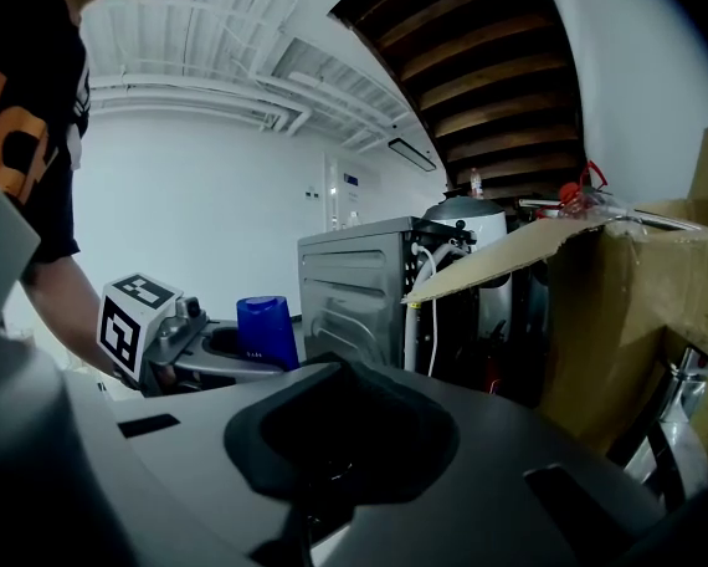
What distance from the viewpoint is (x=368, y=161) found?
262.5 cm

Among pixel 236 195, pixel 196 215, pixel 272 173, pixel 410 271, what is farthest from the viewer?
pixel 272 173

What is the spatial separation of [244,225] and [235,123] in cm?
114.7

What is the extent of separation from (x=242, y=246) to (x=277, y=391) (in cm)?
198.3

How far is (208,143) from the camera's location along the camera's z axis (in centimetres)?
125.4

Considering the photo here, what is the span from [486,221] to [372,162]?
2.477 m

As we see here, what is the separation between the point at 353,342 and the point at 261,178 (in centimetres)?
197.2

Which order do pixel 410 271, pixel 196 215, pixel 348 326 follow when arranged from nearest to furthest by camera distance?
pixel 410 271 < pixel 348 326 < pixel 196 215

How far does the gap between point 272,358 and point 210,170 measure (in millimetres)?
2093

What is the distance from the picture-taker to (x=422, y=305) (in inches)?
15.77

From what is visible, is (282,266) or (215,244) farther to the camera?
(282,266)

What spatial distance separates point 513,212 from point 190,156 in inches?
134.47

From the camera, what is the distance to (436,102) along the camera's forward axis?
3.300 ft

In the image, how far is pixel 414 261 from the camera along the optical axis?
1.366 feet

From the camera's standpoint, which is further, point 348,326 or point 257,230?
point 257,230

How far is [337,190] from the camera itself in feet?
7.646

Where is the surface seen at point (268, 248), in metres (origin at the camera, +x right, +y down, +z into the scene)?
(-0.905, -0.368, 1.856)

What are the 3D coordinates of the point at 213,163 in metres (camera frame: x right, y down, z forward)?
(-1.374, -1.140, 1.337)

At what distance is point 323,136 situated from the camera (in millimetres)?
2067

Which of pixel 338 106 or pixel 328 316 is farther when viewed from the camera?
pixel 338 106

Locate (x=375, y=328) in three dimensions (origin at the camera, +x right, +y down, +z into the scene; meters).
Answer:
(0.056, 0.117, 0.474)

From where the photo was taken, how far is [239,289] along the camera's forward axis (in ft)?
5.574

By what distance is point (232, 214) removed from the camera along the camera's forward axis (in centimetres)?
156.6
